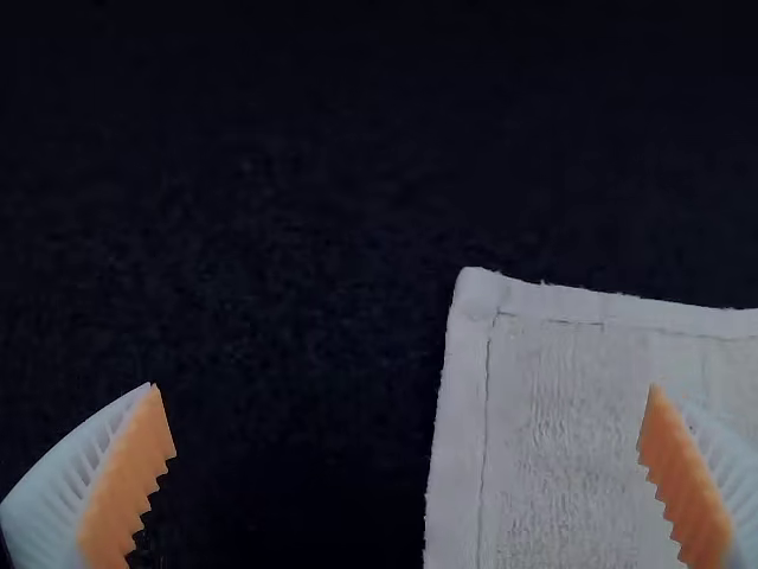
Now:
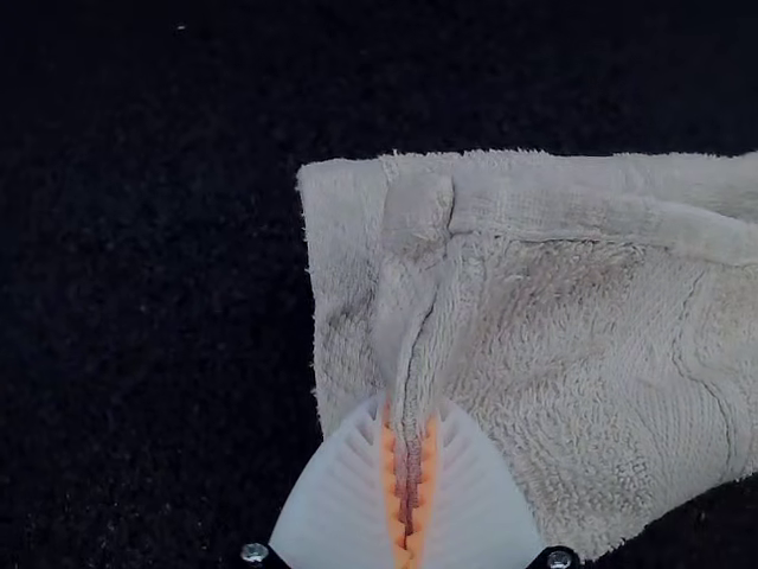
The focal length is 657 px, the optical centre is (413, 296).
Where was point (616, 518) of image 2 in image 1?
out of view
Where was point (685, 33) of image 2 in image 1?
out of view
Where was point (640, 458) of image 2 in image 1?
out of view
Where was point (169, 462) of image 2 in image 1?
out of view
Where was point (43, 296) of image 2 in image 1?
out of view
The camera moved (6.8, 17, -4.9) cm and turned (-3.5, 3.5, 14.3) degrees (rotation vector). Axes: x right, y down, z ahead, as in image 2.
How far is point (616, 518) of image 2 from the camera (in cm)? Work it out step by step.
Match in image 1: out of view, so can't triangulate
Estimated depth ≈ 14.7 cm
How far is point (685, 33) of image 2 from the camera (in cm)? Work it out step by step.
Match in image 1: out of view, so can't triangulate
Estimated depth ≈ 23.1 cm
